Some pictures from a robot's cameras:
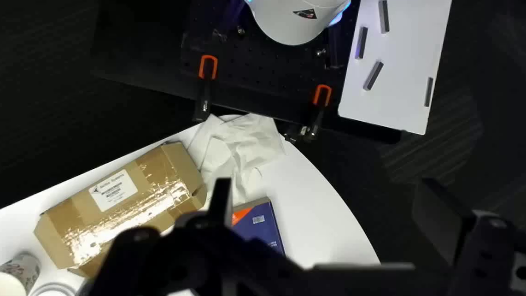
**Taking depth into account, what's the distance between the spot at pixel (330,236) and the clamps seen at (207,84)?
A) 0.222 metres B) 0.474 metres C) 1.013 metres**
B)

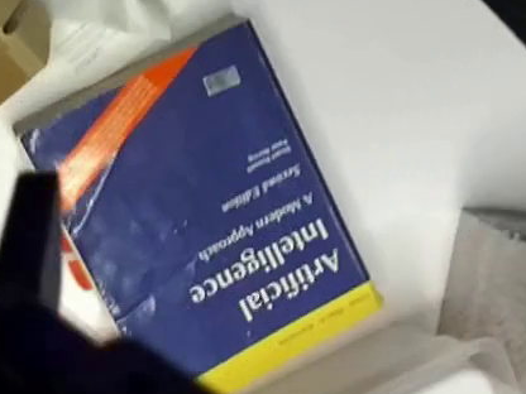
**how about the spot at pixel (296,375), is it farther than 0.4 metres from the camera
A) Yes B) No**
A)

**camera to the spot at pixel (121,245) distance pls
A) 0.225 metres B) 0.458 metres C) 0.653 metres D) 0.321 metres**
C)

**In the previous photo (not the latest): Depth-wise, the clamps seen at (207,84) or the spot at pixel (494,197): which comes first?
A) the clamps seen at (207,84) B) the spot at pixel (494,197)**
A)

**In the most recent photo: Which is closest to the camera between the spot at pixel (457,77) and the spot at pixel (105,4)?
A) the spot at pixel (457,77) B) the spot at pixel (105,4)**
B)

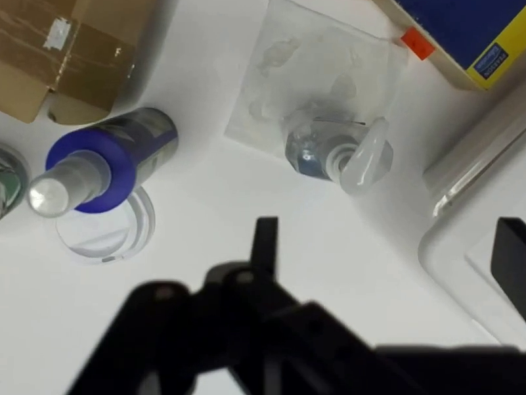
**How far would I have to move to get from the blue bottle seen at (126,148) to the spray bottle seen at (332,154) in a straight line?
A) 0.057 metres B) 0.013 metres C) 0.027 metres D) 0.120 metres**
D)

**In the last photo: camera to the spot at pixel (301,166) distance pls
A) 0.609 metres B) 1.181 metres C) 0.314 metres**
C)

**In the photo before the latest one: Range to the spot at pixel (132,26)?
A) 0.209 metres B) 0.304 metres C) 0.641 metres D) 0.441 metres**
C)

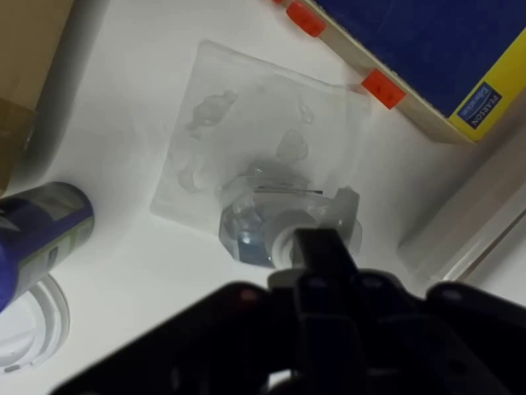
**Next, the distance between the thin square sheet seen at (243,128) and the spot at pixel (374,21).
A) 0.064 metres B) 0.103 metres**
B)

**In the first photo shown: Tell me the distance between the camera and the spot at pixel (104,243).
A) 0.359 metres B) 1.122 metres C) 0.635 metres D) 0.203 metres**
C)

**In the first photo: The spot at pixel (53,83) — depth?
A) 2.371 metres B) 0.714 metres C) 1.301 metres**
C)

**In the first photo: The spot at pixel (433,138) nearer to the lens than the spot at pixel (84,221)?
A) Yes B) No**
B)

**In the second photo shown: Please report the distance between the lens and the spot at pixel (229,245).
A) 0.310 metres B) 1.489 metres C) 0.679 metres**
C)

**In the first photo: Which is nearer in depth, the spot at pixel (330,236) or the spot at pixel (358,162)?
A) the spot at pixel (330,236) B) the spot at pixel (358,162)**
A)

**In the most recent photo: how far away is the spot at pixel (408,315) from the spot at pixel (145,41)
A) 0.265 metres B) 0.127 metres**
A)

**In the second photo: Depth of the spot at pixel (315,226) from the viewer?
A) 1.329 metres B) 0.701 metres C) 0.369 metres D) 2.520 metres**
B)

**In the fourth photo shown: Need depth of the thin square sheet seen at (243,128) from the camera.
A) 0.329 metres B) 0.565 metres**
A)

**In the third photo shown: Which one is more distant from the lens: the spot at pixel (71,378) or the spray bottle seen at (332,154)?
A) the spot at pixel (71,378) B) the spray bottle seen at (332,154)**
A)

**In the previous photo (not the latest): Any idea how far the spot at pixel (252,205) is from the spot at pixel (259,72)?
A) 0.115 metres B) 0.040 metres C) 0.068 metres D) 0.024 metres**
A)

